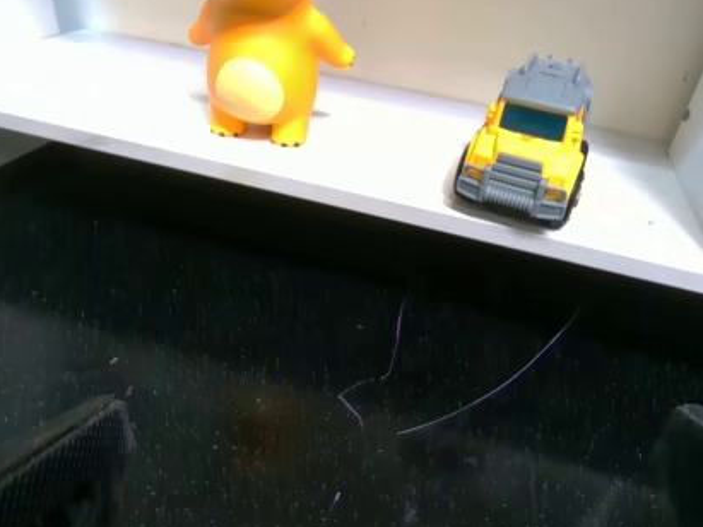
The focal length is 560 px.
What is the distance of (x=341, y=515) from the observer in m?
0.24

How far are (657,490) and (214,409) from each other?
0.23 meters

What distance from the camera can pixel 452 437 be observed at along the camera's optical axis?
28.5 centimetres

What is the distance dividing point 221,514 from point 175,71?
0.34 metres

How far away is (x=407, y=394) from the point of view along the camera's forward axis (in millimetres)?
307

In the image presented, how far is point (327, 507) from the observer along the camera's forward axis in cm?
24.7

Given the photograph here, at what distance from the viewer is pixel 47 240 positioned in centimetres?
39.3

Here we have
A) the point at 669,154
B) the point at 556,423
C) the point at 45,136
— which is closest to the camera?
the point at 556,423

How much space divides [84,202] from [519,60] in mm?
354

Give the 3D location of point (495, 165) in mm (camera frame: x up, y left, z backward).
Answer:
(49, -71, -274)

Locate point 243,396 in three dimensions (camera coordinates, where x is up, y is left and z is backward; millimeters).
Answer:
(-71, 57, -296)

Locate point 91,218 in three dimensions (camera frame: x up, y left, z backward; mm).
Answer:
(34, 195, -420)

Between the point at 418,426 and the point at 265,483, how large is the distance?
0.08m

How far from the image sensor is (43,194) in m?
0.44

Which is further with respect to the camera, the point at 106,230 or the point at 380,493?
the point at 106,230

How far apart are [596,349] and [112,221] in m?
0.35

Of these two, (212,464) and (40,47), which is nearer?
(212,464)

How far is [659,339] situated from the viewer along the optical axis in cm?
36.2

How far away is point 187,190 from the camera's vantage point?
1.534ft

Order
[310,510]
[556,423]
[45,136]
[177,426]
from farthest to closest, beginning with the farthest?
[45,136] > [556,423] > [177,426] > [310,510]

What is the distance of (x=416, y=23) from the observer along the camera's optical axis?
43.0cm

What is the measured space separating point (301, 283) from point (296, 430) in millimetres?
123

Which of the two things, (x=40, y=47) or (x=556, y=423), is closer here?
(x=556, y=423)
